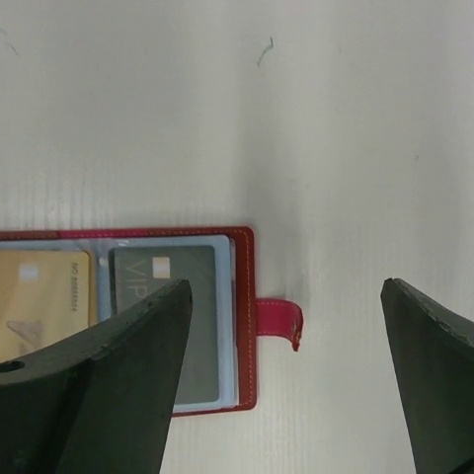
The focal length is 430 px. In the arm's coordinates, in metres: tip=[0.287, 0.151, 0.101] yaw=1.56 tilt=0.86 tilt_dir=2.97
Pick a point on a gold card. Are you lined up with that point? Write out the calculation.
Gold card: at (29, 283)
Spot straight below the gripper: (259, 261)
Error right in the image ~ -0.117 m
Error up in the image ~ -0.008 m
Image right, in the arm's axes = (cos(yaw), sin(yaw)) = (cos(1.56), sin(1.56)) = (0.011, 1.000)
Image up, in the arm's axes = (-sin(yaw), cos(yaw)) = (-1.000, 0.011)
Move = error right * image right + error up * image up = -0.117 * (0.011, 1.000) + (-0.008) * (-1.000, 0.011) = (0.007, -0.117) m
New position = tip + move = (0.287, 0.151) + (0.007, -0.117) = (0.294, 0.034) m
Distance to move = sqrt(0.007**2 + (-0.117)**2) = 0.117 m
Lined up (within 0.02 m)? 0.117 >= 0.02, so no
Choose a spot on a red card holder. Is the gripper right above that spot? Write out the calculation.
Red card holder: at (265, 316)
Spot straight below the gripper: (259, 261)
Error right in the image ~ 0.003 m
Error up in the image ~ -0.032 m
Image right, in the arm's axes = (cos(yaw), sin(yaw)) = (cos(1.56), sin(1.56)) = (0.011, 1.000)
Image up, in the arm's axes = (-sin(yaw), cos(yaw)) = (-1.000, 0.011)
Move = error right * image right + error up * image up = 0.003 * (0.011, 1.000) + (-0.032) * (-1.000, 0.011) = (0.032, 0.003) m
New position = tip + move = (0.287, 0.151) + (0.032, 0.003) = (0.319, 0.154) m
Distance to move = sqrt(0.032**2 + 0.003**2) = 0.032 m
Lined up (within 0.02 m)? 0.032 >= 0.02, so no
